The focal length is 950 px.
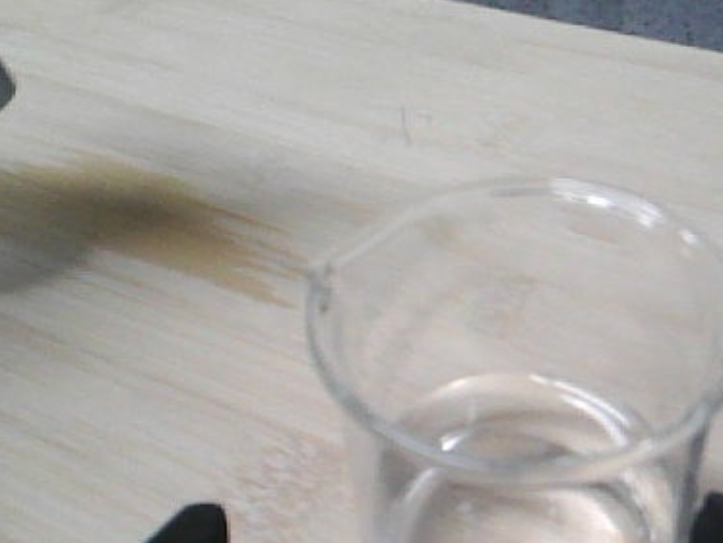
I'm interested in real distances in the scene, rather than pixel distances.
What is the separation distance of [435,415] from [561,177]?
8.3cm

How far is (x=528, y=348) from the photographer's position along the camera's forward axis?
0.596 ft

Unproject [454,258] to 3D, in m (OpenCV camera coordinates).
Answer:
(0.020, -0.003, 0.206)

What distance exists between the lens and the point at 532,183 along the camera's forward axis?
0.742ft

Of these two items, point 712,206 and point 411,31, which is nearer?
point 712,206

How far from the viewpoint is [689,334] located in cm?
18.0

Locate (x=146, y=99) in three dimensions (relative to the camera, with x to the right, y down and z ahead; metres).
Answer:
(-0.059, -0.047, 0.275)

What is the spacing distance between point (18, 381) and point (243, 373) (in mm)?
42

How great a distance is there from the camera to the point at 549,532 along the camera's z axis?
0.483ft

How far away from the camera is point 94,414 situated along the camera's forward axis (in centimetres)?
18.0

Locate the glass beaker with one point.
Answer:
(528, 443)

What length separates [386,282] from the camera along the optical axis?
0.201 metres

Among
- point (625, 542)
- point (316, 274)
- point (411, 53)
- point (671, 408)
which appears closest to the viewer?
point (625, 542)

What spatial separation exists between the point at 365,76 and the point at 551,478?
0.158m

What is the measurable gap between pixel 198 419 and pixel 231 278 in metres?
0.041

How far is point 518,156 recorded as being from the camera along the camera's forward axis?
236mm

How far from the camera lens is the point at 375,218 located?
0.220m

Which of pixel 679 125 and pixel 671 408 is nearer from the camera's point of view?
pixel 671 408
